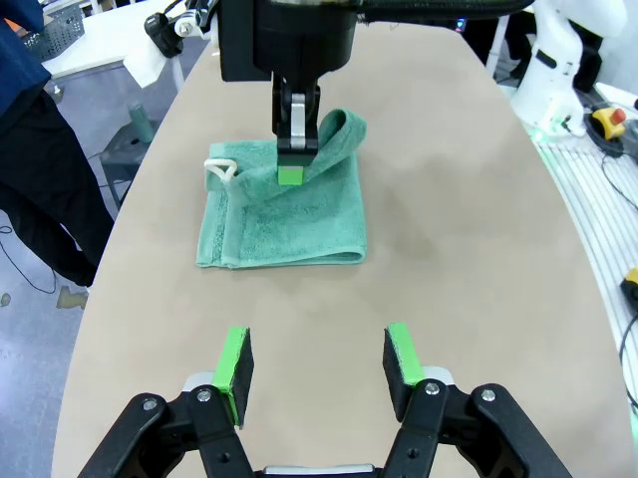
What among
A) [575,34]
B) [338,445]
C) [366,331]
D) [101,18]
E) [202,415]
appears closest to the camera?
[202,415]

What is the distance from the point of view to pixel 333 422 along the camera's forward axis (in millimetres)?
281

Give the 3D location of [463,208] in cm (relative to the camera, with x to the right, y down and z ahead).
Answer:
(17.6, -4.5, 41.4)

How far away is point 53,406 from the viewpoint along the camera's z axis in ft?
3.423

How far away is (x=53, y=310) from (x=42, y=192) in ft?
2.800

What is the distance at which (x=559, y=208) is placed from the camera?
1.360 feet

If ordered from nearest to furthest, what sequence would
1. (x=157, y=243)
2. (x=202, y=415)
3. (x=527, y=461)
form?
(x=527, y=461) < (x=202, y=415) < (x=157, y=243)

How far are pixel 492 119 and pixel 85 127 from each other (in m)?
2.552

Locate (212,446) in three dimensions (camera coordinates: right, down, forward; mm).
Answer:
(-26, 49, 76)

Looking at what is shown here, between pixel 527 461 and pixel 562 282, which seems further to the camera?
pixel 562 282

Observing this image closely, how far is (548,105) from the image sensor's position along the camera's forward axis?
26.48 inches

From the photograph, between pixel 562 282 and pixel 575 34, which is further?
pixel 575 34

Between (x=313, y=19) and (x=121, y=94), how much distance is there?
279.5 cm

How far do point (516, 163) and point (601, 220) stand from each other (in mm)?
326

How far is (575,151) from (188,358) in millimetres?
911

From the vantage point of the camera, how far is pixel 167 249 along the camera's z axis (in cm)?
38.6

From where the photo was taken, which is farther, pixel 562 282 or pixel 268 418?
pixel 562 282

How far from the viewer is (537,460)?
0.211 feet

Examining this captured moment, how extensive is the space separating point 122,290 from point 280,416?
219 mm

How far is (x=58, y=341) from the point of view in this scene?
3.953ft

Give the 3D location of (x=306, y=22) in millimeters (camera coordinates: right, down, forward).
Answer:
(-6, -127, 179)

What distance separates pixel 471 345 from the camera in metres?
0.316

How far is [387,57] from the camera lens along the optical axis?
644mm
